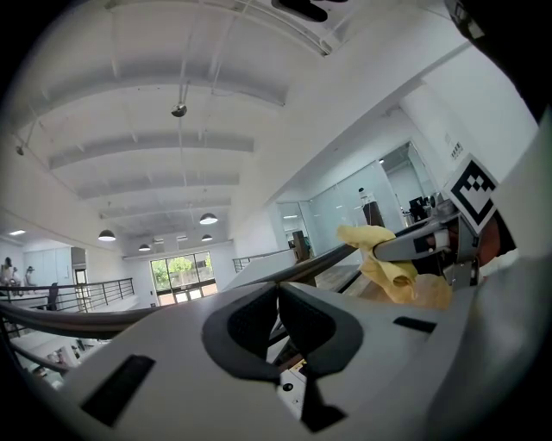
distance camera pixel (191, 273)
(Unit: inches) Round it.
204 in
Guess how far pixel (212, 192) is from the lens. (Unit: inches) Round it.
174 in
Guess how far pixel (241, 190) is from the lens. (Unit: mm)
4163 mm
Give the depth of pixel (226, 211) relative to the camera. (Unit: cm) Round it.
575 cm
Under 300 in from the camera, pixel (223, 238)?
Yep
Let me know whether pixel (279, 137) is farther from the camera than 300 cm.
Nope
